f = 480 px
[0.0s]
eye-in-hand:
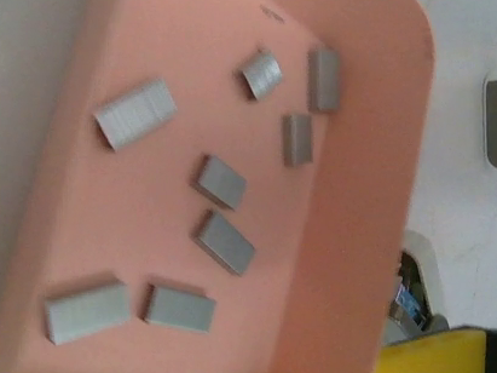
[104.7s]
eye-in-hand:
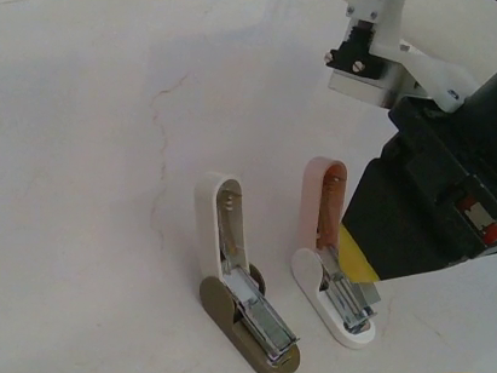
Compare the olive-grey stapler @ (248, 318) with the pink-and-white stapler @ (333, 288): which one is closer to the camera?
The olive-grey stapler.
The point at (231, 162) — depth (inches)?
14.5 inches.
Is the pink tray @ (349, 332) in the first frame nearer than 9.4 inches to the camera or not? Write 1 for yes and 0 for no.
1
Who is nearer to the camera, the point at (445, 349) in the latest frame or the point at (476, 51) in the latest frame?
The point at (445, 349) in the latest frame.
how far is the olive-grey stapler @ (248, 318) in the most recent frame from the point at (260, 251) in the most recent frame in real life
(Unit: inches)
2.8 inches.
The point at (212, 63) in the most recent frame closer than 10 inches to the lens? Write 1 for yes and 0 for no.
0
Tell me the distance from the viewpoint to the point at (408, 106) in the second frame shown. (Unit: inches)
7.9 inches.
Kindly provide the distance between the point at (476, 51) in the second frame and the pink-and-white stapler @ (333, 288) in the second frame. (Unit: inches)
22.5 inches.
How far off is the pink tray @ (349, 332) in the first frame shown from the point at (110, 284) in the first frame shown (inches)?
3.7 inches.
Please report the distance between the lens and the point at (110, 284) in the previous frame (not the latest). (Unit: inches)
5.8 inches.
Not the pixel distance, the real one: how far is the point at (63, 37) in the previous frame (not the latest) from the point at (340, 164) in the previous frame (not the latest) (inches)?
4.7 inches.
